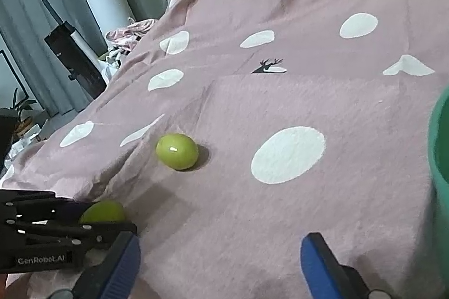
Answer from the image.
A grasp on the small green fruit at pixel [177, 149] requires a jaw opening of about 0.04 m.
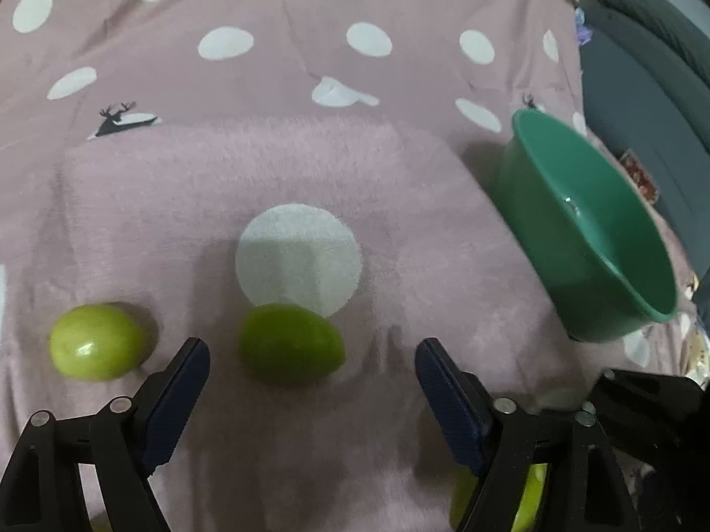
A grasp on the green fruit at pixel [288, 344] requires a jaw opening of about 0.04 m.
